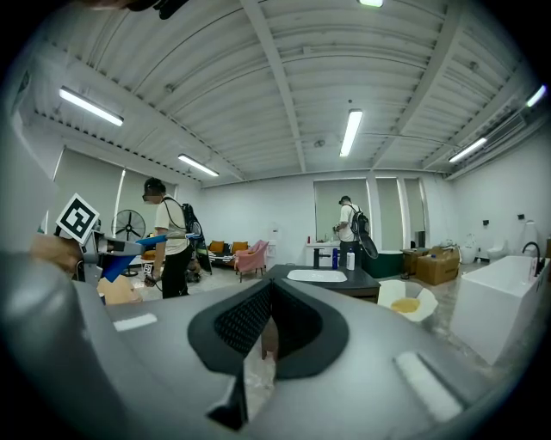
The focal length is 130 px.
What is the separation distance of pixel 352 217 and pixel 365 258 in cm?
106.7

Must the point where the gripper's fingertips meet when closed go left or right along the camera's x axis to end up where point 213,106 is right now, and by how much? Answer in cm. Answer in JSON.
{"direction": "left", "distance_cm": 84.8}

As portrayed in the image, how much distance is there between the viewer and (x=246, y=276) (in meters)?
2.814

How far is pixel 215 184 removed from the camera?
4115mm

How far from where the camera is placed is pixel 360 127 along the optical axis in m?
1.761

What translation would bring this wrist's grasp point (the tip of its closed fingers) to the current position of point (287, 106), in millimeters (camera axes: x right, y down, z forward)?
(179, -1503, 1309)

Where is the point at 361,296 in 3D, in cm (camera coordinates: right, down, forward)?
(49.5, 45.3, 59.3)

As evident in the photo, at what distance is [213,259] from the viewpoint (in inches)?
127.15

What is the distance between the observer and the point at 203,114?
1.527 m

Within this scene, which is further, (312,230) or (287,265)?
(312,230)

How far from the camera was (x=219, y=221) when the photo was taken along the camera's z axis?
4.071 metres

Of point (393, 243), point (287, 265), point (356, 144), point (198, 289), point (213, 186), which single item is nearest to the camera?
point (287, 265)

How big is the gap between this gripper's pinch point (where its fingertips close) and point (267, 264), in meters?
3.232

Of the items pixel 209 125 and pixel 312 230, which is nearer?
pixel 209 125

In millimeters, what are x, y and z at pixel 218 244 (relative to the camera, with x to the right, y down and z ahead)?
(-1730, 865, 3815)

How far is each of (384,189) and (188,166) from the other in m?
5.458

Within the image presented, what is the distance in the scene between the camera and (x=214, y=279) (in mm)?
2425

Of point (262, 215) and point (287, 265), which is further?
point (262, 215)

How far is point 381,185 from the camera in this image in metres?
2.952

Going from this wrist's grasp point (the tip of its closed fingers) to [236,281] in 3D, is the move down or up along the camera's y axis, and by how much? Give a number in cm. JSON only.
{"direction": "down", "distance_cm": 127.0}

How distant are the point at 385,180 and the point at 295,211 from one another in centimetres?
272.6

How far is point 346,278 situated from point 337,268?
0.262 metres

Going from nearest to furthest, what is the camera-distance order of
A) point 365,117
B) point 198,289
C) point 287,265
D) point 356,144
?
1. point 287,265
2. point 365,117
3. point 198,289
4. point 356,144

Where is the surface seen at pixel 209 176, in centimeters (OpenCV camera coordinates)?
(-209.9, -131.1, 390.3)

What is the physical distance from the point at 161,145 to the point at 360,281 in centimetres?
376.6

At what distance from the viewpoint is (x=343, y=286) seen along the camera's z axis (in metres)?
0.656

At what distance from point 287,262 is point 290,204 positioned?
1.550 metres
